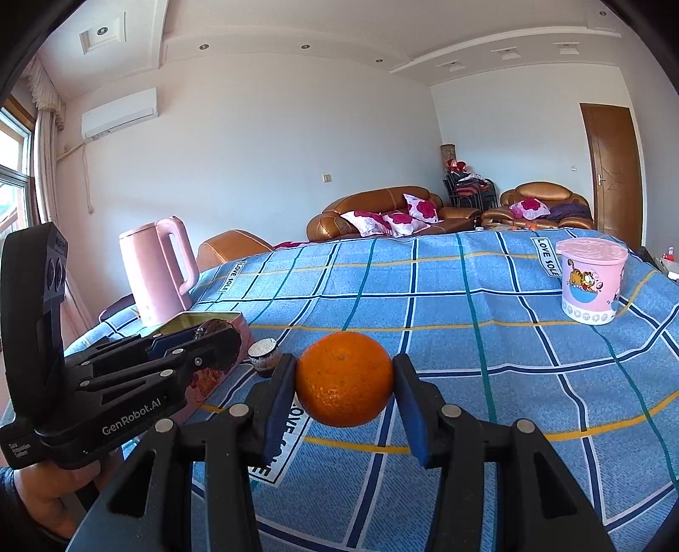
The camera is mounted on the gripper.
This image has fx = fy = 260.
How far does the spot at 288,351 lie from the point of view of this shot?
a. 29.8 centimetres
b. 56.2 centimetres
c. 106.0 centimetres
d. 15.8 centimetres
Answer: a
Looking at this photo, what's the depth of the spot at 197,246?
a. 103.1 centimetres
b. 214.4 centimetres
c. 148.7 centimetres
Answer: b
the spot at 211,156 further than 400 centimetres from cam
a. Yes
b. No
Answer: b
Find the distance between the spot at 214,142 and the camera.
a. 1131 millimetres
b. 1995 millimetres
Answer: b
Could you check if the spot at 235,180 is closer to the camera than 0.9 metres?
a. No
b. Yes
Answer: a
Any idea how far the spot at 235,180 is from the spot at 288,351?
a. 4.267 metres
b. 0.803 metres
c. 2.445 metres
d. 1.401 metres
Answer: c
